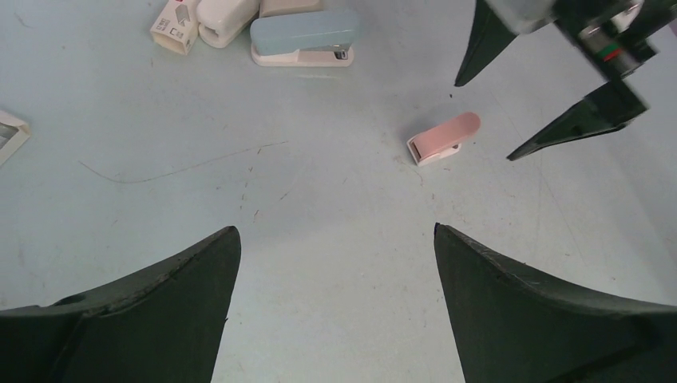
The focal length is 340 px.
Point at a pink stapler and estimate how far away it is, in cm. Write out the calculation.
Pixel: (433, 144)
Opposite edges: (412, 154), (479, 124)
Size in pixels = sqrt((479 - 412)^2 + (154 - 124)^2) = 73 px
Actual size: about 6.8 cm
Depth = focal length * actual size / size in pixels = 340 * 6.8 / 73 = 31.7 cm
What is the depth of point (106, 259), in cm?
25.2
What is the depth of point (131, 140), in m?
0.28
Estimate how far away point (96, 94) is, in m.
0.29
